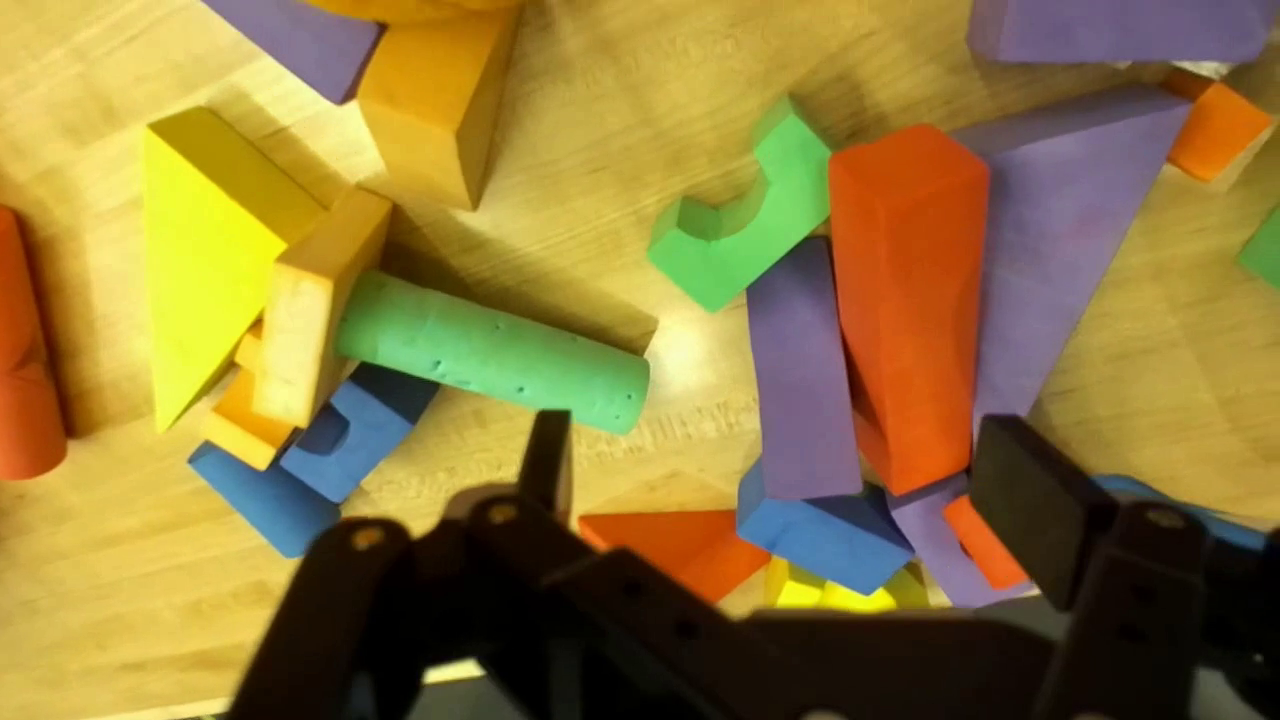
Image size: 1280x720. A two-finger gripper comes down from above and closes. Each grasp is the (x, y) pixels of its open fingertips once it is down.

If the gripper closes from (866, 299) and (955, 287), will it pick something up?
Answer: No

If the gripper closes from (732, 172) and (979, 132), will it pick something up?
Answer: No

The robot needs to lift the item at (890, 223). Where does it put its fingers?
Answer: [[812, 303], [1014, 283]]

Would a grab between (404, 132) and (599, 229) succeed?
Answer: No

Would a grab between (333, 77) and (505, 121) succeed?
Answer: Yes

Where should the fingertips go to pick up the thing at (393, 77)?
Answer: [[314, 62], [521, 156]]

